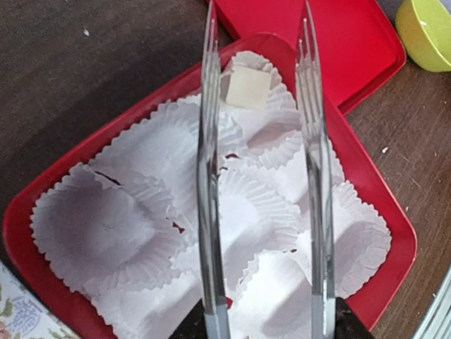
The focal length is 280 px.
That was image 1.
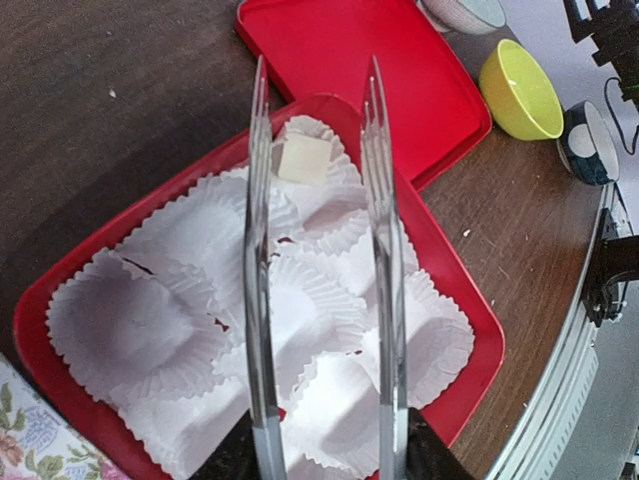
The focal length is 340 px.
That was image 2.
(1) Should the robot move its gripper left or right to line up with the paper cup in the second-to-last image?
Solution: left
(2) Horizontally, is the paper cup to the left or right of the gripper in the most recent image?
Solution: left
